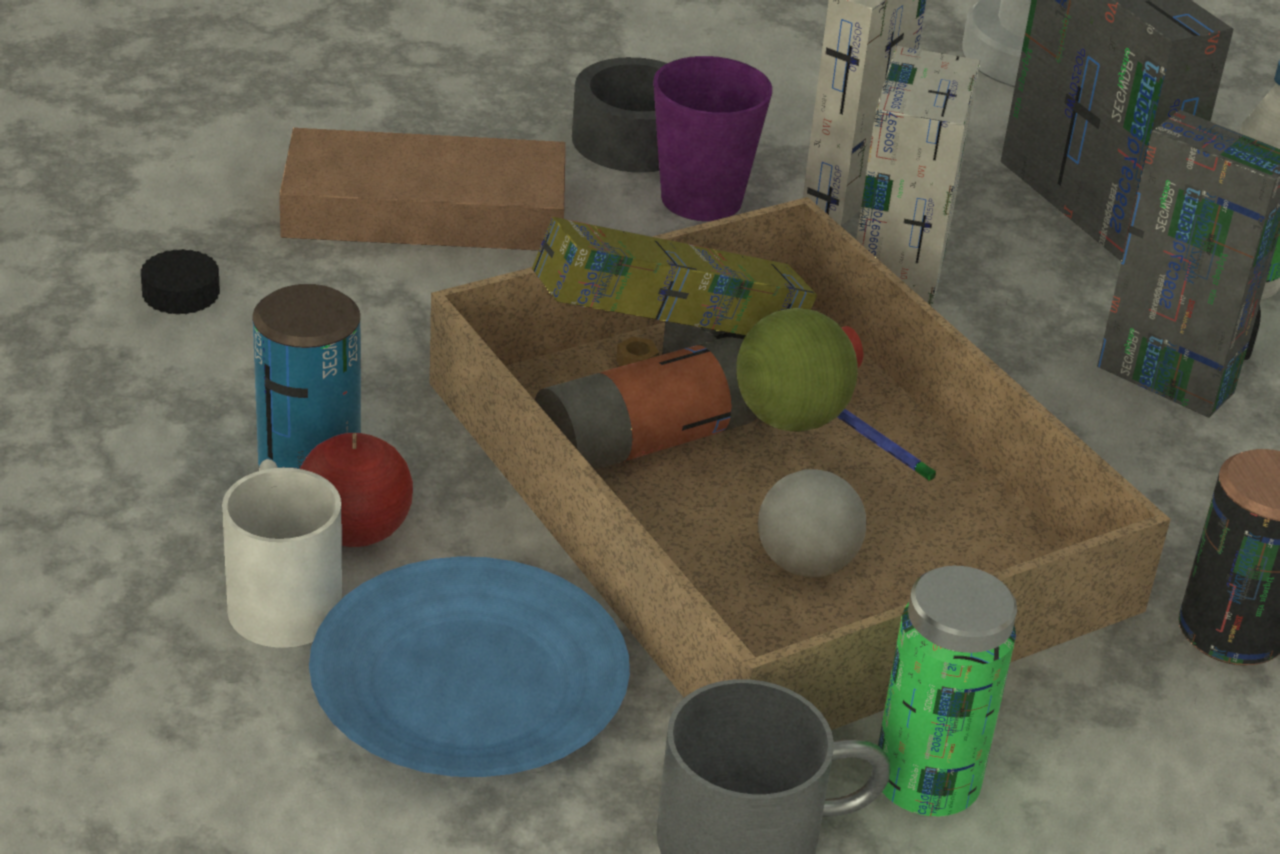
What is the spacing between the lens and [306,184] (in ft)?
5.548

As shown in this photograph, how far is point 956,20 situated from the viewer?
81.07 inches

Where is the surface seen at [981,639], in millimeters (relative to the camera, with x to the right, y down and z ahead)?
(178, 111, 1200)

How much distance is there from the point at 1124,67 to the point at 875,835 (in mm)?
689

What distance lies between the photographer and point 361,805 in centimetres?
126.0

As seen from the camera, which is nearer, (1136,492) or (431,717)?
(431,717)

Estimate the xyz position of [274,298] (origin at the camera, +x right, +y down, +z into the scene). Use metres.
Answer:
(-0.226, -0.080, 1.426)

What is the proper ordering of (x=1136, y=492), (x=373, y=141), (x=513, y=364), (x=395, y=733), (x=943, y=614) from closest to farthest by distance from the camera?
(x=943, y=614), (x=395, y=733), (x=1136, y=492), (x=513, y=364), (x=373, y=141)

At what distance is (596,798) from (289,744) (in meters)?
0.176

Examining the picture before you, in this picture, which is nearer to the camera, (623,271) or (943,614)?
(943,614)

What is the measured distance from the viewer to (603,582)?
1.403m

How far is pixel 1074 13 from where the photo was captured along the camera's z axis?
173.3 centimetres

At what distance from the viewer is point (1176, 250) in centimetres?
155.7

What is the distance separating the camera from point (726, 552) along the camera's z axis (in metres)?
1.447

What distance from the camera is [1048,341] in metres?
1.665

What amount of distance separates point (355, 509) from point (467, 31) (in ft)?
2.316

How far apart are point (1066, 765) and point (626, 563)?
28.1 cm
